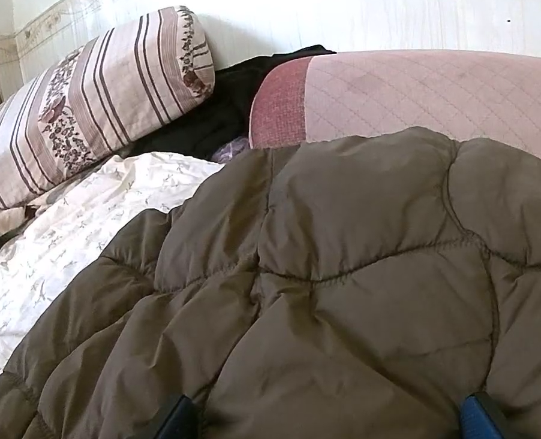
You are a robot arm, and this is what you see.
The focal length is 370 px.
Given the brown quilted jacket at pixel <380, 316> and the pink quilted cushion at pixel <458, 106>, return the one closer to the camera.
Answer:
the brown quilted jacket
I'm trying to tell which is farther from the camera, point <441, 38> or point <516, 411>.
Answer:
point <441, 38>
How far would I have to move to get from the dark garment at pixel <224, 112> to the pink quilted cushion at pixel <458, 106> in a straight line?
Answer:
42 cm
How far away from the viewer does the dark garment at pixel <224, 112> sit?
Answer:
69 cm
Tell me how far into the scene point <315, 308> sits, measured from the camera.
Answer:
13 cm
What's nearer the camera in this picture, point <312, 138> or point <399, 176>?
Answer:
point <399, 176>
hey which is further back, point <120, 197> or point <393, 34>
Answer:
point <393, 34>
